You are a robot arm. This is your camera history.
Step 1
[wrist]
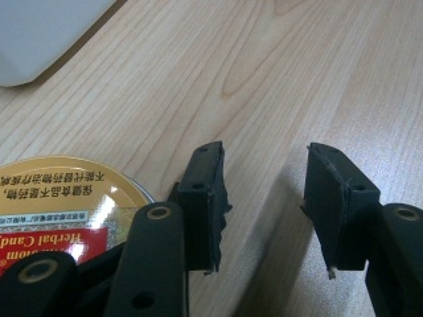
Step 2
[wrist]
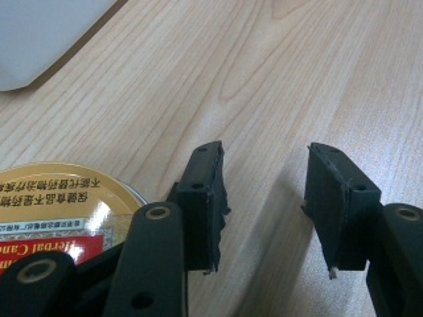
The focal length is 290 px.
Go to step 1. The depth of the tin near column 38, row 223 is 0.084 m.
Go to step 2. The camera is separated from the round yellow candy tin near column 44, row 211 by 0.085 m.
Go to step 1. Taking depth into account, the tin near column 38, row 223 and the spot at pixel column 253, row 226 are 0.067 m apart.
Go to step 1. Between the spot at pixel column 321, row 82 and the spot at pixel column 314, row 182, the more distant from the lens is the spot at pixel column 321, row 82.
